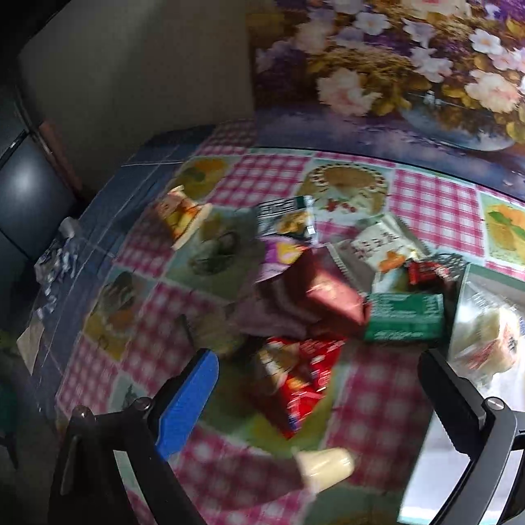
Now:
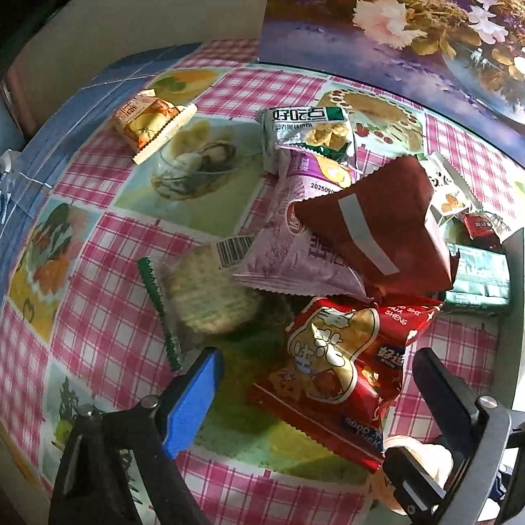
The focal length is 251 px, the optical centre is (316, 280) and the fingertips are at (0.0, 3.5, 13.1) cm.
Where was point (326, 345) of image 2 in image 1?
[266, 363]
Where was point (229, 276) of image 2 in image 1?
[228, 325]
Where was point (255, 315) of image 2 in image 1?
[242, 347]
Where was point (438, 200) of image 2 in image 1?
[377, 258]
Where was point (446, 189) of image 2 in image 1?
[388, 247]
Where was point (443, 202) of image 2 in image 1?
[382, 259]
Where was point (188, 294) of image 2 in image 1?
[208, 335]
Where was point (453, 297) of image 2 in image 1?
[373, 334]
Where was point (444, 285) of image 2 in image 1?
[354, 327]
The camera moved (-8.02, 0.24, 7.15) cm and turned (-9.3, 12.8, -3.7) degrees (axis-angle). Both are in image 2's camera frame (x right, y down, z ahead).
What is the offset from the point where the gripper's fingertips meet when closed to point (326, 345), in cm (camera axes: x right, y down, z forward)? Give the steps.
In image 1: (266, 363)
Lens distortion: small
With the camera's turn undone = (266, 363) rotated by (9.3, -12.8, 3.7) degrees = (203, 319)
Shift in x = 203 − 326 = -123 px
Pixels from centre = 203 − 316 = -113 px
Depth = (focal length × move right − pixels from centre × move ahead) / shift = (251 × (-8.02) − (-113) × 7.15) / (-123) = (-2013.02 − (-807.95)) / (-123) = -1205.07 / (-123) = 9.8 cm
Right of the camera = (x − centre x) × depth / focal length = (326 − 316) × 9.8 / 251 = 0.4 cm
Down from the camera = (y − centre y) × depth / focal length = (345 − 280) × 9.8 / 251 = 2.5 cm
Offset = (right, down, depth) − fingertips = (0.4, 2.5, 9.8) − (0.0, 3.5, 13.1) = (0.4, -1.0, -3.3) cm
Would the fingertips close on that exact spot? maybe
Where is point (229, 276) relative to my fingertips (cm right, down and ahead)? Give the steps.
In image 1: (228, 325)
Lens distortion: small
With the camera's turn undone = (228, 325) rotated by (9.3, -12.8, 3.7) degrees = (159, 278)
Shift in x = 159 − 229 = -70 px
Pixels from centre = 159 − 316 = -157 px
Depth = (focal length × move right − pixels from centre × move ahead) / shift = (251 × (-8.02) − (-157) × 7.15) / (-70) = (-2013.02 − (-1122.55)) / (-70) = -890.47 / (-70) = 12.7 cm
Right of the camera ≈ -4.6 cm
Down from the camera ≈ -0.2 cm
Offset = (right, down, depth) − fingertips = (-4.6, -0.2, 12.7) − (0.0, 3.5, 13.1) = (-4.6, -3.7, -0.4) cm
Would the fingertips close on that exact spot? no
